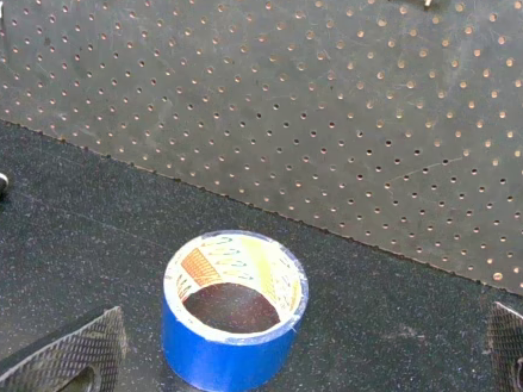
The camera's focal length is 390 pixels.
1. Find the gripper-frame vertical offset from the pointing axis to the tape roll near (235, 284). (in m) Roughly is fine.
0.13 meters down
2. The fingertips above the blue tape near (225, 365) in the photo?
yes
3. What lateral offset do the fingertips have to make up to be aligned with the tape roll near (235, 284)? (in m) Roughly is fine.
0.06 meters left
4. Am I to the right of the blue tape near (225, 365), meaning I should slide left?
yes
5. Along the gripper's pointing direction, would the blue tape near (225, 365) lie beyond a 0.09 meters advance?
no
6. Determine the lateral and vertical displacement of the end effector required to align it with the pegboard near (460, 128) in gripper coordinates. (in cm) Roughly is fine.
12 centimeters right; 3 centimeters down
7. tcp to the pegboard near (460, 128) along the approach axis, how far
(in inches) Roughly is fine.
9 inches
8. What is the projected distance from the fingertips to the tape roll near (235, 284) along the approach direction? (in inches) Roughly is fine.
6 inches
